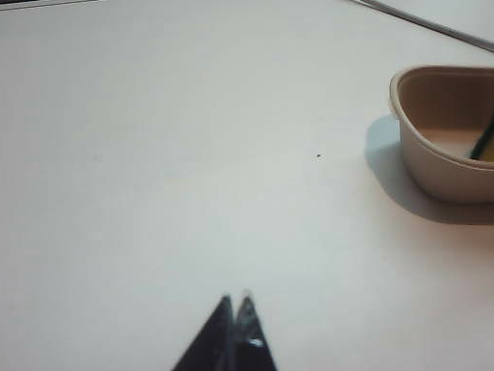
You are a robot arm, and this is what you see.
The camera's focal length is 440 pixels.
<question>Figure out the distance from the fingertips to the white container at pixel [442, 104]. I need it in cm. Reply in plain English.</question>
<answer>Distance from the fingertips to the white container at pixel [442, 104]: 27.4 cm.</answer>
